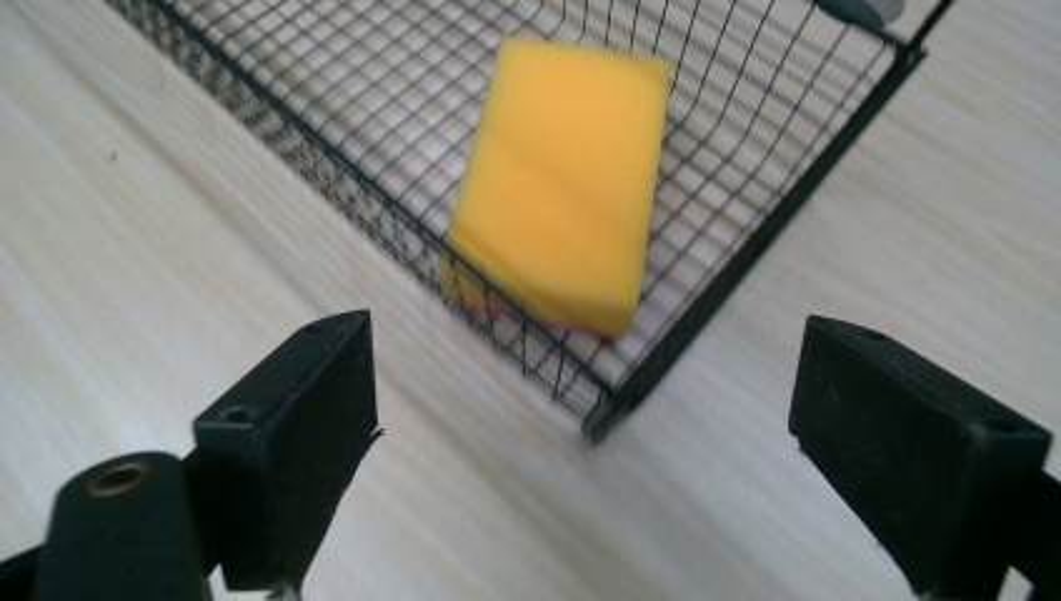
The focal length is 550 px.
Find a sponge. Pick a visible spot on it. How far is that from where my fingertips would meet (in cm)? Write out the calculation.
Where the fingertips would meet: at (572, 332), depth: about 11.2 cm
Sponge: at (559, 179), depth: about 19.4 cm
Forward = object depth - fingertip depth = 19.4 - 11.2 = 8.2 cm
Right of the fingertips: about 0.2 cm
Down from the fingertips: about -5.0 cm
Distance = sqrt(forward^2 + right^2 + down^2) = sqrt(8.2^2 + 0.2^2 + (-5.0)^2) = 9.6 cm
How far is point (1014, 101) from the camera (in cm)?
25.6
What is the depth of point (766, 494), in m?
0.188
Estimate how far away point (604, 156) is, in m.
0.197
